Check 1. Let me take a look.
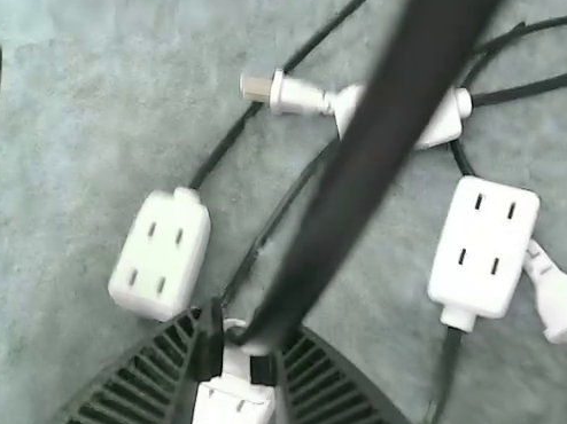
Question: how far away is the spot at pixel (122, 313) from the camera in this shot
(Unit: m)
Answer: roughly 0.228 m

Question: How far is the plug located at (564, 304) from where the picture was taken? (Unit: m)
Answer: roughly 0.192 m

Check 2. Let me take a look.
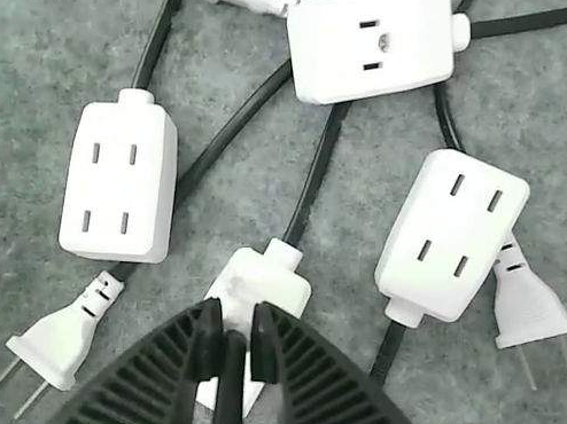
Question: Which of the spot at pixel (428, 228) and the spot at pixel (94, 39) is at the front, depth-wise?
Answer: the spot at pixel (428, 228)

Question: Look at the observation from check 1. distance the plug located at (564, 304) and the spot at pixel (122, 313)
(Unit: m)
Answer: roughly 0.179 m

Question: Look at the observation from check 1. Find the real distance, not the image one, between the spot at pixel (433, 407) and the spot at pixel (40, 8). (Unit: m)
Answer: roughly 0.298 m

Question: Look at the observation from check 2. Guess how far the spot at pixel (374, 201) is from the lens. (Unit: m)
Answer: roughly 0.178 m

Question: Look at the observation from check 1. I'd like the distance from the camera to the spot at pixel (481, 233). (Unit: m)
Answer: roughly 0.197 m

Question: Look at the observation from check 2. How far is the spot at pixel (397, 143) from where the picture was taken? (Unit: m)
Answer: roughly 0.180 m

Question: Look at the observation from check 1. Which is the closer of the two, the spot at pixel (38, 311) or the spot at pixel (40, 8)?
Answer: the spot at pixel (38, 311)

